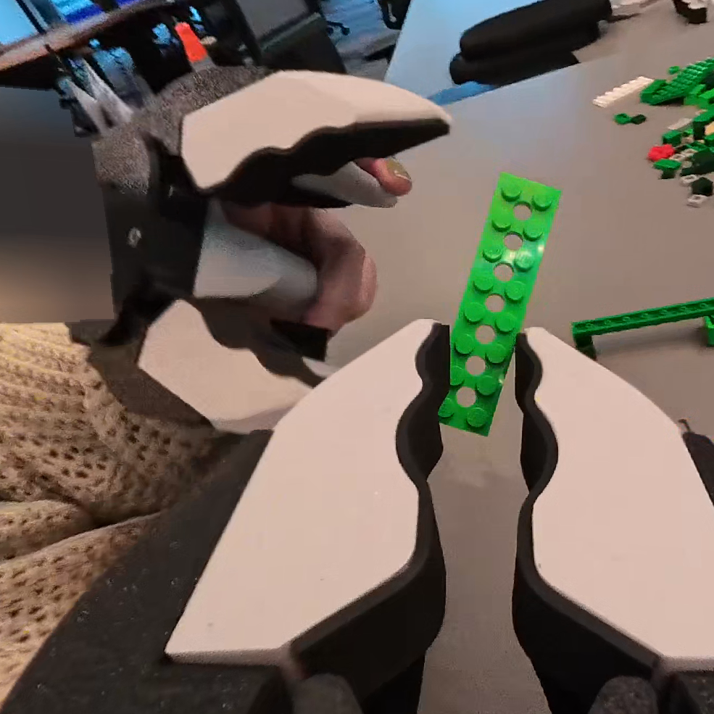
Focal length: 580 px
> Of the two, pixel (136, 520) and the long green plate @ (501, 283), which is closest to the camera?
long green plate @ (501, 283)
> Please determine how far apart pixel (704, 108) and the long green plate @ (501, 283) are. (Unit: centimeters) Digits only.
35.4
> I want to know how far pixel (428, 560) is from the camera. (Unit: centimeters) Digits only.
7.1
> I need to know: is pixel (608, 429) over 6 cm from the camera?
yes
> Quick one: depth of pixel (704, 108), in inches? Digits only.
14.7
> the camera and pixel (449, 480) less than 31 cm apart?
yes
